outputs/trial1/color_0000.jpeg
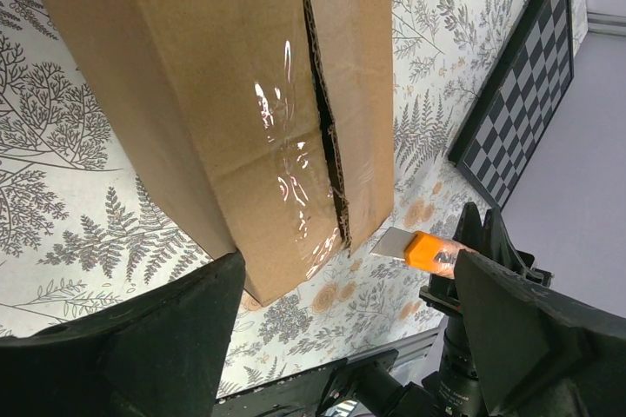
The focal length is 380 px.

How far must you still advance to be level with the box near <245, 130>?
17 mm

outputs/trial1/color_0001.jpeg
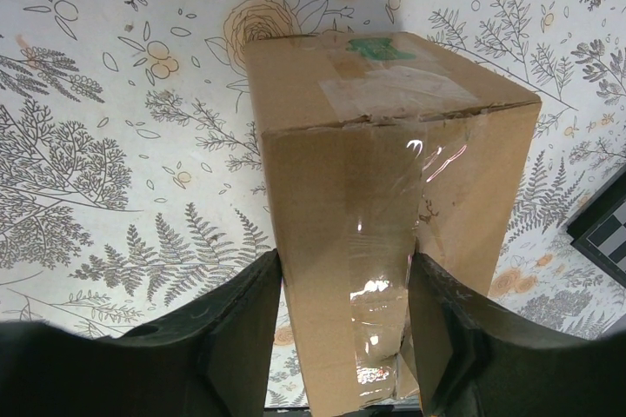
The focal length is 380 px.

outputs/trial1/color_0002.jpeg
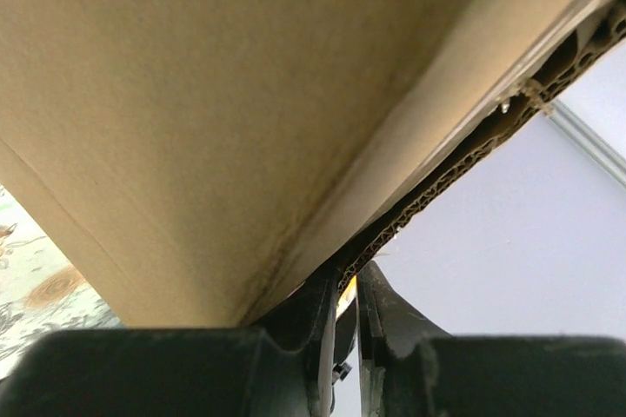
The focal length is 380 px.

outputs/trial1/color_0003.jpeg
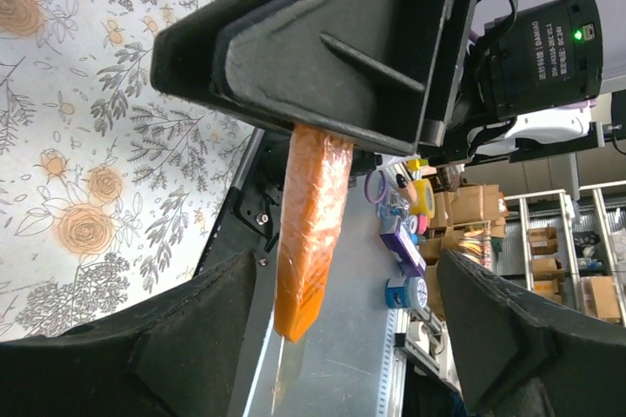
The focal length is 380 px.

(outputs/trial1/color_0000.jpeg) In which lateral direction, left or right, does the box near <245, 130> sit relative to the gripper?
left

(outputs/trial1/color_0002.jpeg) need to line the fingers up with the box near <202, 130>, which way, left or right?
left

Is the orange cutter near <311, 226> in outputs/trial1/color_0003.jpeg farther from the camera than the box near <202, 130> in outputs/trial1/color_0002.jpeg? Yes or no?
yes

